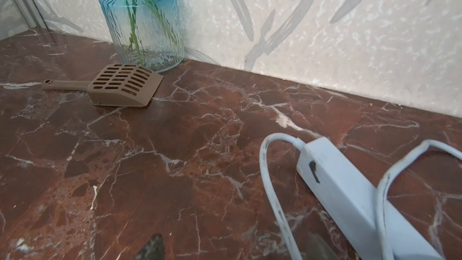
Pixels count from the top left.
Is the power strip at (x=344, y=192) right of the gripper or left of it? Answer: right
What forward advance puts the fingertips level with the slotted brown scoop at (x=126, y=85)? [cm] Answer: 26
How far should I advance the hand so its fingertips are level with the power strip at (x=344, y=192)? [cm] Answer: 8
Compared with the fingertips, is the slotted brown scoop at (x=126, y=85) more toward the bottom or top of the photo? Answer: top
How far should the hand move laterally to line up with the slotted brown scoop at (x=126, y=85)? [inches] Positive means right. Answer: -7
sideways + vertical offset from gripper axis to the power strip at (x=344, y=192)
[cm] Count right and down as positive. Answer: [9, 5]
